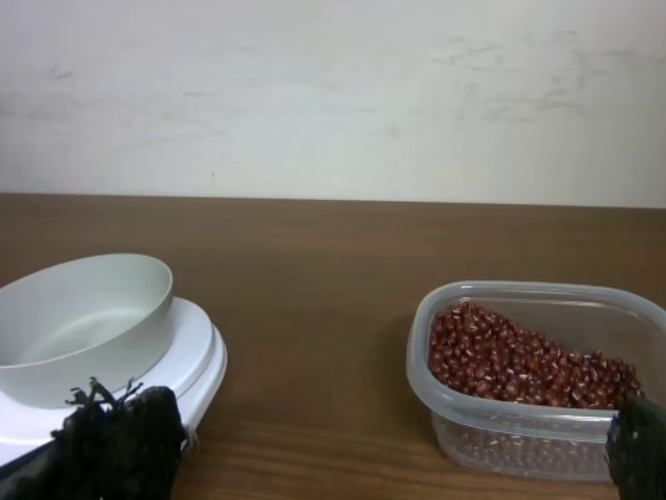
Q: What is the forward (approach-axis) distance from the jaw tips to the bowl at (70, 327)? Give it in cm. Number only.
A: 20.2
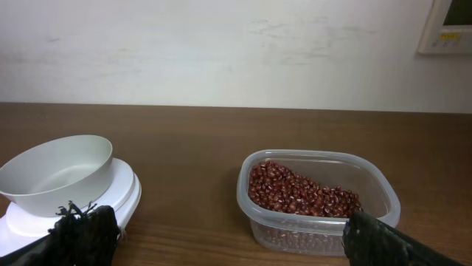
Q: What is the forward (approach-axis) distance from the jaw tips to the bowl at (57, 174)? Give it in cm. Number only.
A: 20.2
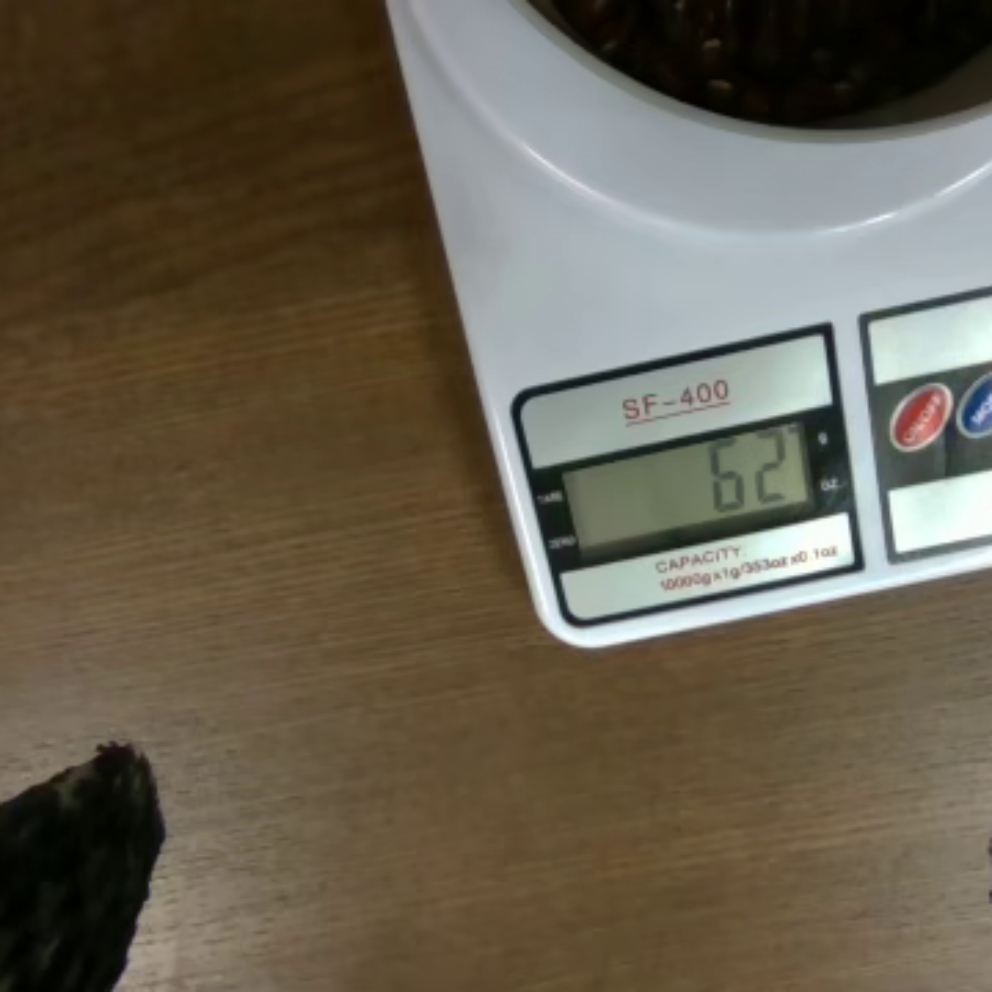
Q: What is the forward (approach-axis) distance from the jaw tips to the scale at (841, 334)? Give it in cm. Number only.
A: 10.9
